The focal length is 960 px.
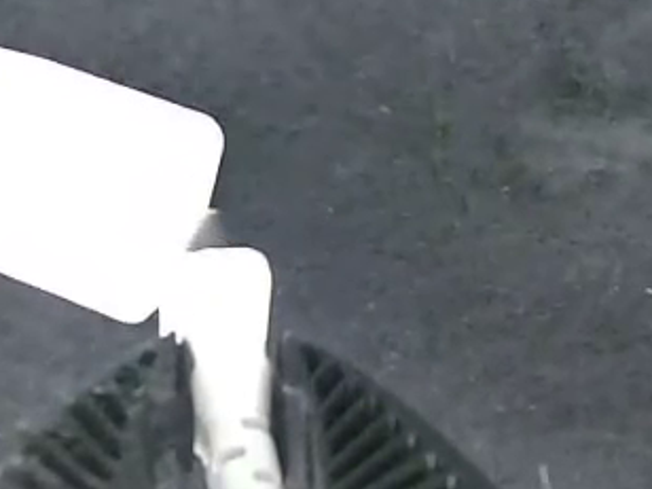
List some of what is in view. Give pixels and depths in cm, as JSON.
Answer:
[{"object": "plug", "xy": [219, 312], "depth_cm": 13.1}]

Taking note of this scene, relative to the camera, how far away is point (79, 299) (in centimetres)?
16.8

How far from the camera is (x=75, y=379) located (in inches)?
6.99

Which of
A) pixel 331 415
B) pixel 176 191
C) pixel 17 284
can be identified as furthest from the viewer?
pixel 17 284

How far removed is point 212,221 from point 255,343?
0.030 metres

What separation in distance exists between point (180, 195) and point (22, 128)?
0.088ft

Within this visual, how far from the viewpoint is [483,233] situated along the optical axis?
0.164 metres

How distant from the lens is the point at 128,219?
14.6 centimetres

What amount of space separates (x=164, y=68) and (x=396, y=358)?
6.7 cm

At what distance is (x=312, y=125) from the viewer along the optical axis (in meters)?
0.155

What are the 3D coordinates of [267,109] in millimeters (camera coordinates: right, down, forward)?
(-9, -22, 153)

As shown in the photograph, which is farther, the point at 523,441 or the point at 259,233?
the point at 523,441

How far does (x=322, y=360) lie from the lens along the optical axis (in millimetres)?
128

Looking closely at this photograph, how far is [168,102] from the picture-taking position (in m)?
0.153

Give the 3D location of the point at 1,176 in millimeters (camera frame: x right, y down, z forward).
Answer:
(-51, -11, 149)

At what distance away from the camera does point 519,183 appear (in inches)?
6.29

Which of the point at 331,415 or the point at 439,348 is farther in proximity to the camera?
the point at 439,348
